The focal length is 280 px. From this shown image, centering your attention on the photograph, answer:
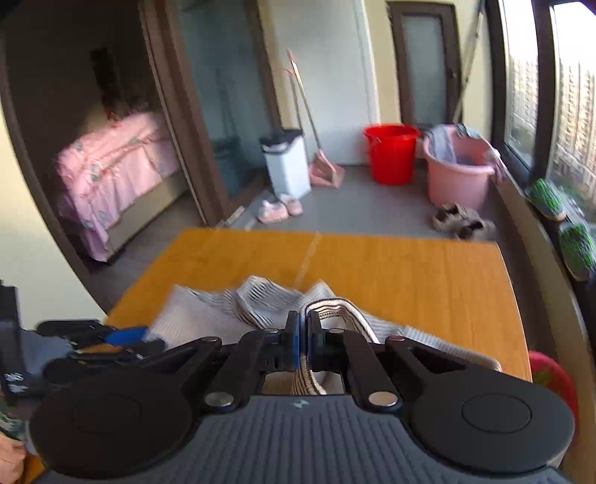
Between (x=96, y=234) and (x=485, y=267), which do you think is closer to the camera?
(x=485, y=267)

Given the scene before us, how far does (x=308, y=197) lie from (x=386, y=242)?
49.80 inches

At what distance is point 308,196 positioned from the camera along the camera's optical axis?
1.617 m

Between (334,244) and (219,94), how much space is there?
174.9 cm

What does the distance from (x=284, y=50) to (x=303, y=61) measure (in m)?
0.162

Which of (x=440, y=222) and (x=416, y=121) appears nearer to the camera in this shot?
(x=440, y=222)

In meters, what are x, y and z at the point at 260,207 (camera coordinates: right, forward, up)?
(-0.220, 1.449, 0.237)

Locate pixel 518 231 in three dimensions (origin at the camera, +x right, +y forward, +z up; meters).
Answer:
(0.954, 0.945, 0.094)

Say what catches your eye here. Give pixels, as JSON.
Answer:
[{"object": "red pot", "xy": [551, 376]}, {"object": "sweater", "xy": [335, 312]}]

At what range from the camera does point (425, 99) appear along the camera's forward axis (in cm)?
146.2

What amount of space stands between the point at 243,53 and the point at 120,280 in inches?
63.52

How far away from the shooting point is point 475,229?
40.57 inches

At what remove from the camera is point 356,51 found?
1374mm

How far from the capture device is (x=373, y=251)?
0.360m

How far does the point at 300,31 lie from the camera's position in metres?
1.372

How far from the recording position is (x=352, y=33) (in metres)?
1.297

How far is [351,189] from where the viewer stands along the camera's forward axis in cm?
160.4

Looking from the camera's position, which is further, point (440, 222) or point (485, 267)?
point (440, 222)
